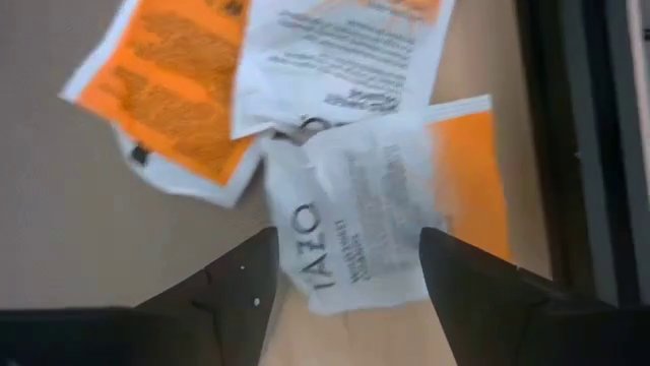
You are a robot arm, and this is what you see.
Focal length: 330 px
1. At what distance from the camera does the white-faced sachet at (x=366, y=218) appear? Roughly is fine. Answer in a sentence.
It's 4 inches away.
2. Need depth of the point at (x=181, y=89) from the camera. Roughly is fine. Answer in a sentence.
I'd say 4 inches.
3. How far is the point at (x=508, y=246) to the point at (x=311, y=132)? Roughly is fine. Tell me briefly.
Straight line: 3 inches.
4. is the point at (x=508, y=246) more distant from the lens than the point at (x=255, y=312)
yes
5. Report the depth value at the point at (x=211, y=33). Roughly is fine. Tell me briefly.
About 4 inches from the camera.
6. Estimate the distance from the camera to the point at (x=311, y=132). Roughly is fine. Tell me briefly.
Somewhere near 4 inches.
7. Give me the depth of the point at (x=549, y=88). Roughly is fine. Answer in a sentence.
The camera is 4 inches from the point at (x=549, y=88).
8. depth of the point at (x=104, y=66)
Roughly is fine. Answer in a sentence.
The depth is 4 inches.
